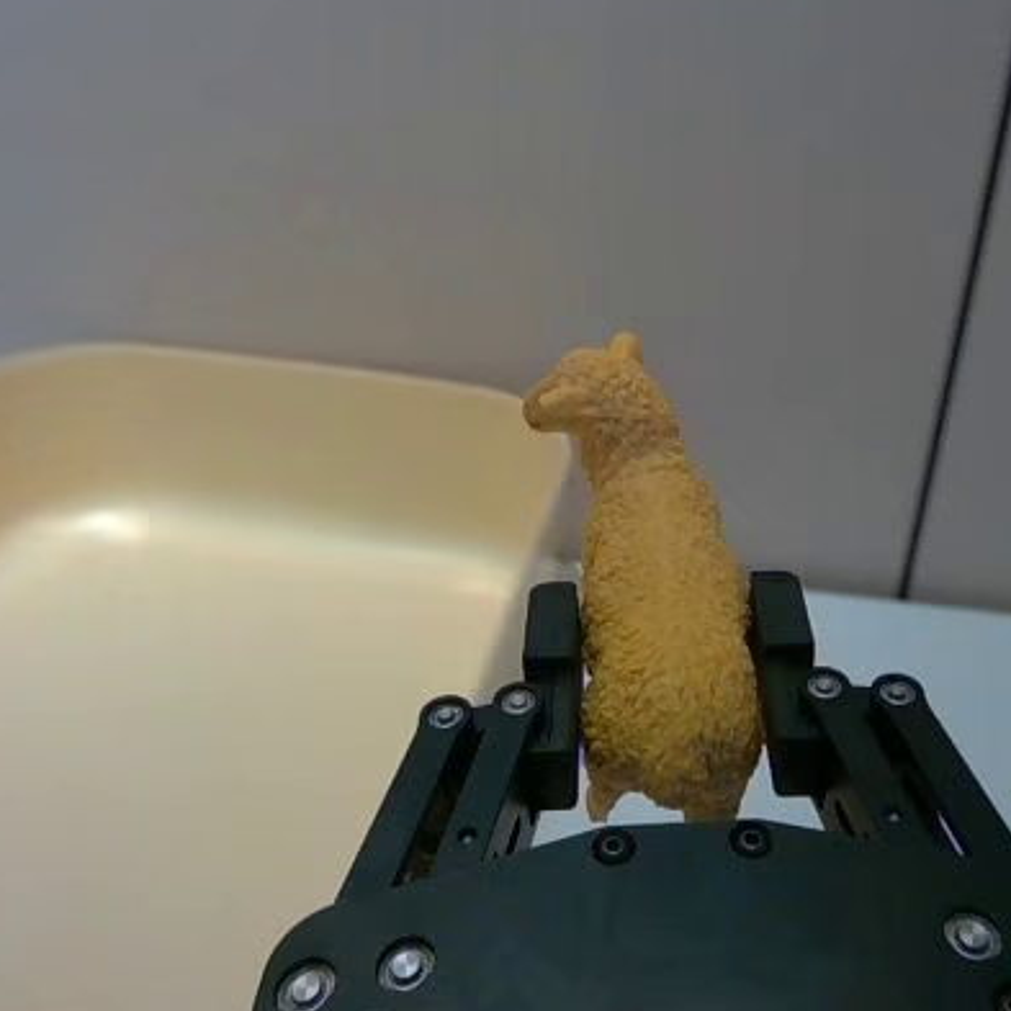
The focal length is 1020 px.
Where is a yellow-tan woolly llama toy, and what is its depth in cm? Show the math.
Location: (649, 598)
Edges: (582, 591), (739, 566)
Size in pixels = √((739 - 582)² + (591 - 566)²) = 159 px
Physical size ≈ 2.6 cm
Distance = focal length × physical size / size in pixels = 1020 × 2.6 / 159 = 16.7 cm
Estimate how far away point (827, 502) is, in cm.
41.7
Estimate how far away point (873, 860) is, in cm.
11.0
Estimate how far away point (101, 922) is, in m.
0.289
